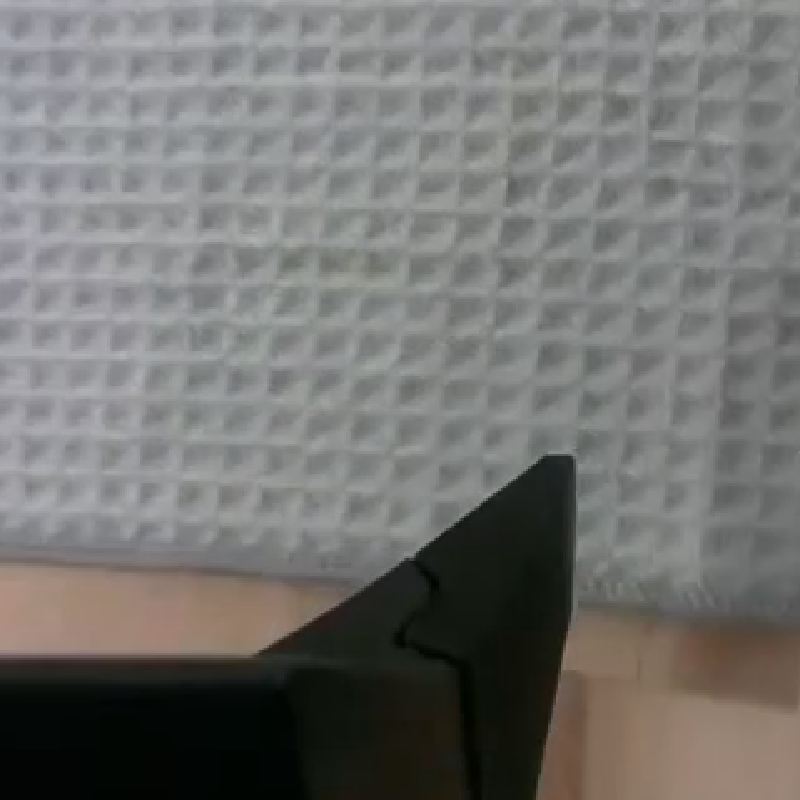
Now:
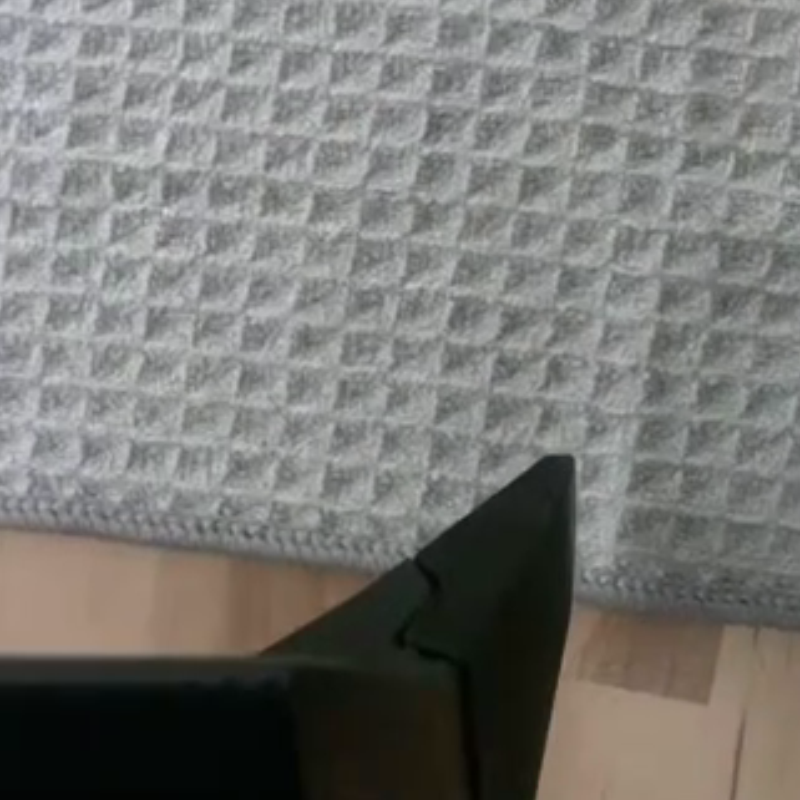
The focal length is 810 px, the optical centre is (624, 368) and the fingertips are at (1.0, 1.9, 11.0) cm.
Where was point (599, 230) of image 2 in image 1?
[668, 273]
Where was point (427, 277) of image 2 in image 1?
[514, 327]
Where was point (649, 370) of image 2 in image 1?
[722, 398]
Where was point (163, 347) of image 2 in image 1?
[285, 403]
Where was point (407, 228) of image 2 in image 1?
[494, 283]
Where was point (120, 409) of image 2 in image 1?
[250, 461]
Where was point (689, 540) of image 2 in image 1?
[769, 555]
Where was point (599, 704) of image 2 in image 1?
[689, 713]
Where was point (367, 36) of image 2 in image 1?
[450, 116]
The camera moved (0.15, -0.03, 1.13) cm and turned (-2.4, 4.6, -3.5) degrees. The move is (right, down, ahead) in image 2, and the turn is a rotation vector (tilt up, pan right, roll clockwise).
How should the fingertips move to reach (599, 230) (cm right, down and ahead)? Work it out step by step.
In image 1: (668, 273)
Lens distortion: small, but the parallax is too slight for a reliable depth
Estimated depth ≈ 12.7 cm
Right of the camera = (x - centre x) * depth / focal length = (599 - 624) * 12.7 / 810 = -0.4 cm
Down from the camera = (y - centre y) * depth / focal length = (230 - 368) * 12.7 / 810 = -2.2 cm
From the fingertips = (right, down, depth) - fingertips = (-0.4, -2.2, 12.7) - (1.0, 1.9, 11.0) = (-1.4, -4.1, 1.7) cm
Would the fingertips close on that exact spot? no
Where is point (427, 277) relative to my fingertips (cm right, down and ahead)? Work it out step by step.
In image 1: (514, 327)
Lens distortion: small, but the parallax is too slight for a reliable depth
Estimated depth ≈ 12.8 cm
Right of the camera = (x - centre x) * depth / focal length = (427 - 624) * 12.8 / 810 = -3.1 cm
Down from the camera = (y - centre y) * depth / focal length = (277 - 368) * 12.8 / 810 = -1.4 cm
From the fingertips = (right, down, depth) - fingertips = (-3.1, -1.4, 12.8) - (1.0, 1.9, 11.0) = (-4.1, -3.3, 1.8) cm
Would the fingertips close on that exact spot? no
